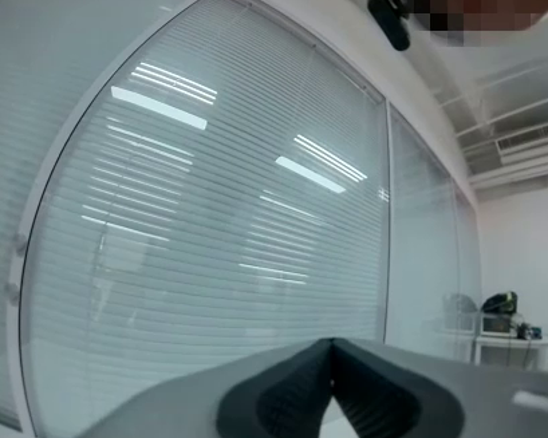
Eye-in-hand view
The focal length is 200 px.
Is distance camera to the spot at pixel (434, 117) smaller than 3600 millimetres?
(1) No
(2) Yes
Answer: (2) Yes
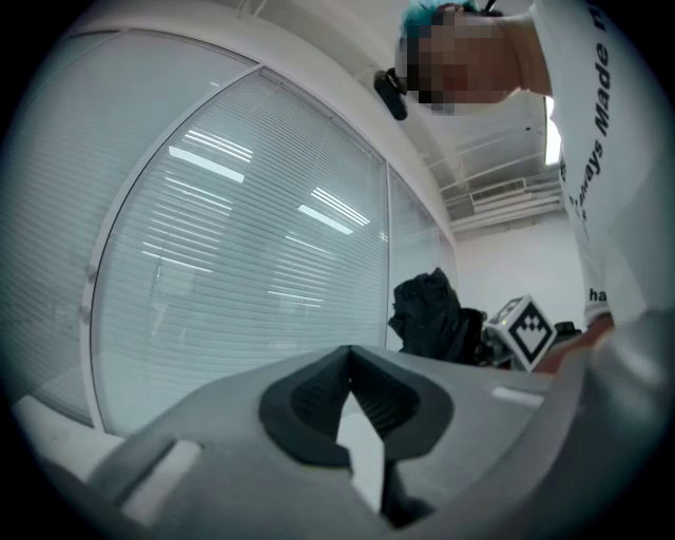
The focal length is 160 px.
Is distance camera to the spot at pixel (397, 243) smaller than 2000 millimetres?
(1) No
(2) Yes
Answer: (2) Yes
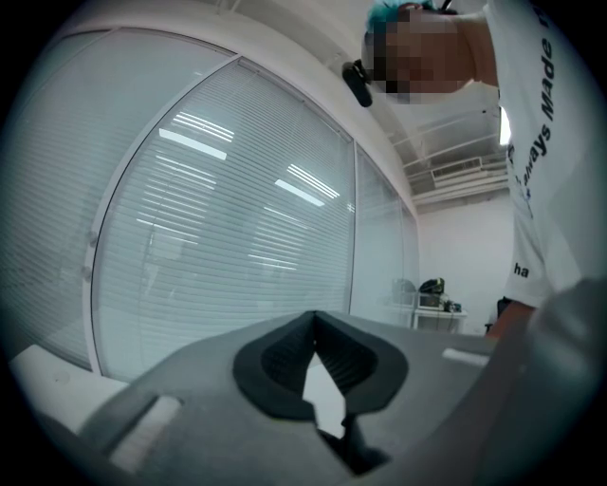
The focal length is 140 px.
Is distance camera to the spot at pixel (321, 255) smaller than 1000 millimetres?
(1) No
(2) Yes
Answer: (2) Yes
